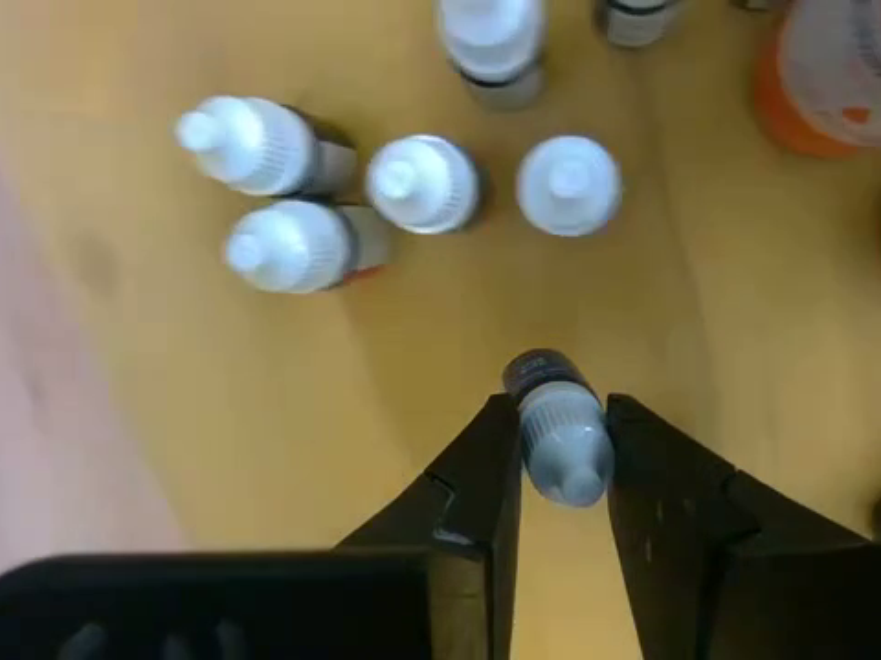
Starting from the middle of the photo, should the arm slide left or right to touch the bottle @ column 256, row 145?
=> left
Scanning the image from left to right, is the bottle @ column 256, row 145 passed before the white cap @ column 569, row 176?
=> yes
